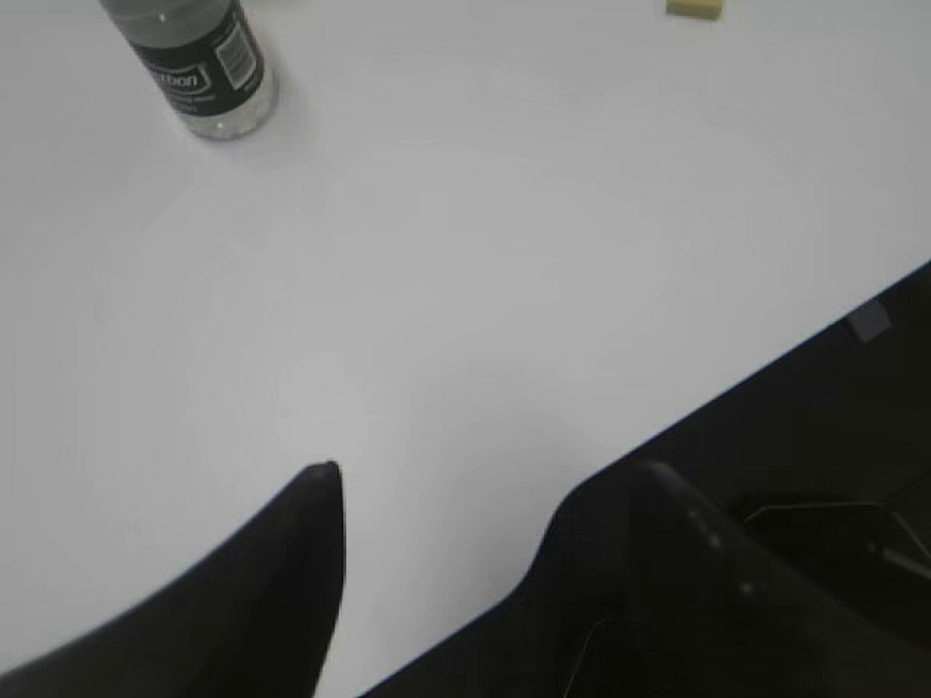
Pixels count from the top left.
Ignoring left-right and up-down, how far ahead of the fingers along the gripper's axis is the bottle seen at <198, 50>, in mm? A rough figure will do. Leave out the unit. 274
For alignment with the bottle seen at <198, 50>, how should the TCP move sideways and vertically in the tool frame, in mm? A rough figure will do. left by 134, up by 74
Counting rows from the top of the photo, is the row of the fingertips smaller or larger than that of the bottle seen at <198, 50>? larger
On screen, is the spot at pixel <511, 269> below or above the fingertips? above
